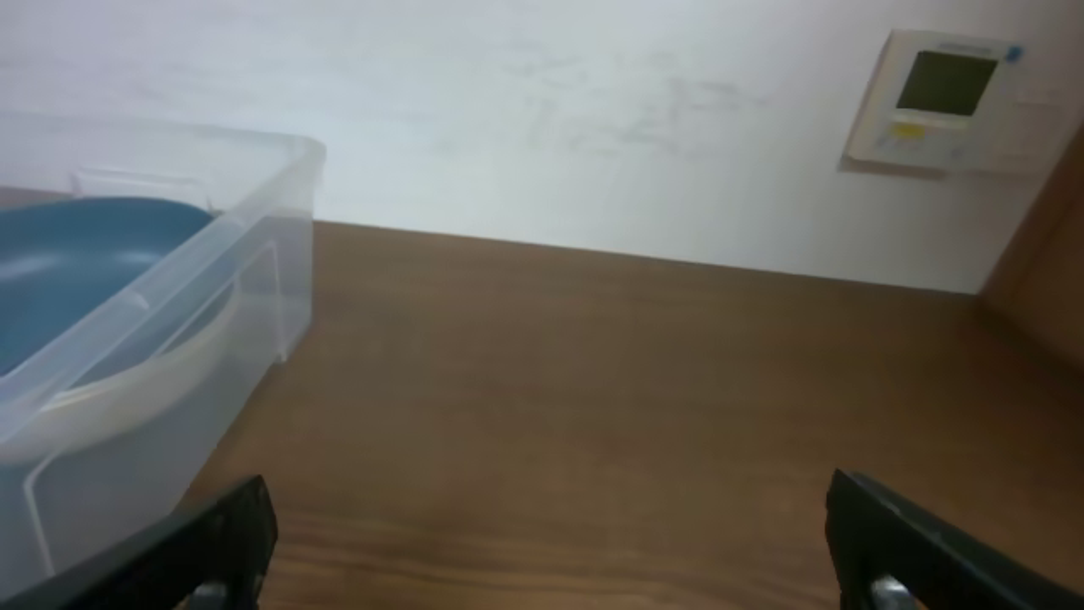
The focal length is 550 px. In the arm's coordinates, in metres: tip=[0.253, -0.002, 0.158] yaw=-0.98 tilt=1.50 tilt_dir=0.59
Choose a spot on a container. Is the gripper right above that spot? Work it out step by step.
Container: pixel (110, 434)
Going straight down, the gripper lands: below the image
Gap right in the image ~ -0.155 m
Gap up in the image ~ 0.089 m
Image right, in the arm's axes = (cos(yaw), sin(yaw)) = (cos(-0.98), sin(-0.98)) = (0.557, -0.830)
Image up, in the arm's axes = (-sin(yaw), cos(yaw)) = (0.830, 0.557)
Move = gap right * image right + gap up * image up = -0.155 * (0.557, -0.830) + 0.089 * (0.830, 0.557) = (-0.012, 0.178) m
Target = tip + move = (0.253, -0.002) + (-0.012, 0.178) = (0.241, 0.176) m
Length of the move = sqrt((-0.012)**2 + 0.178**2) = 0.178 m
Lined up (within 0.02 m)? 0.178 >= 0.02, so no
